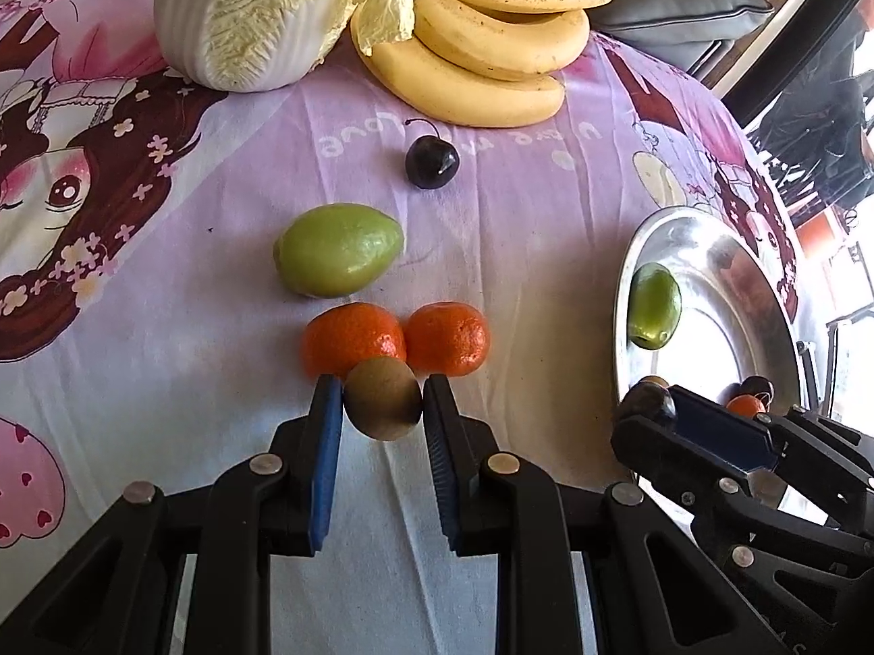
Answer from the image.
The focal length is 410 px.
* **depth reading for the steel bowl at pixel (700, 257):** 238 mm.
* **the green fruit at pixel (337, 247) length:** 55 mm.
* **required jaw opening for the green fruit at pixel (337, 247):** 37 mm.
